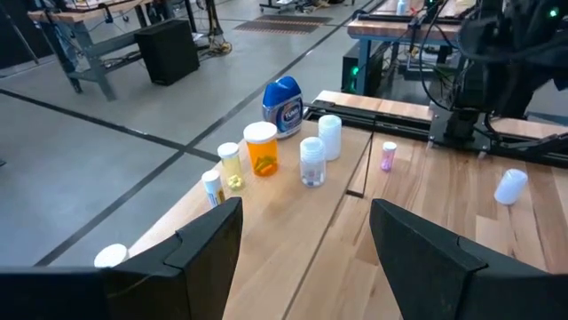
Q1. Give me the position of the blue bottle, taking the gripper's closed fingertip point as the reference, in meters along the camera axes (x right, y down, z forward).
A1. [-0.015, -0.106, 0.337]

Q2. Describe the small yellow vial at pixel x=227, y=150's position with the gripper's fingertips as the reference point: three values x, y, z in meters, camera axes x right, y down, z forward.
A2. [-0.084, -0.034, 0.258]

